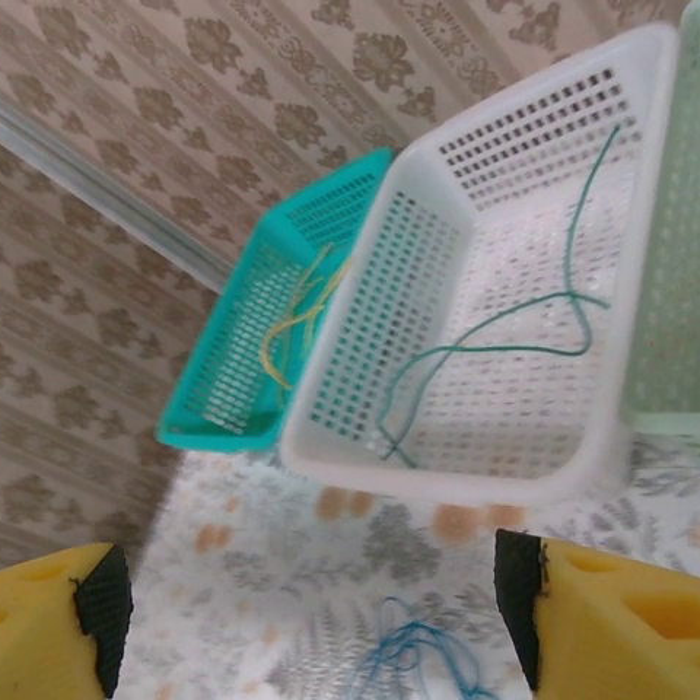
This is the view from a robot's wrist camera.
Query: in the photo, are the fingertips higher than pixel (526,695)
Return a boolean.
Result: true
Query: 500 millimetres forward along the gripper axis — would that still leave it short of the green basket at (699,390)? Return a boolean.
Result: false
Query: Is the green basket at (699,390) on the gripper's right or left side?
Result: right
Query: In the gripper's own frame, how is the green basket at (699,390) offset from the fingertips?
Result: 231 millimetres right, then 91 millimetres down, then 221 millimetres forward
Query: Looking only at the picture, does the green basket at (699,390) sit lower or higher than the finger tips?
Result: higher
